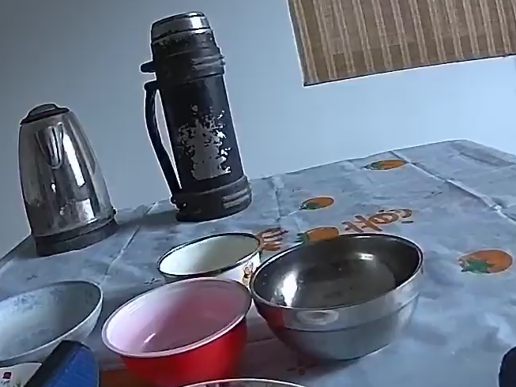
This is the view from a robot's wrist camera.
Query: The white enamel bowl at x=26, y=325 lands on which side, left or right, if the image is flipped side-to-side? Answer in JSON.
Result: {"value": "right"}
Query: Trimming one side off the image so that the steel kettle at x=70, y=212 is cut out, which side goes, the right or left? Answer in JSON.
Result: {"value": "left"}
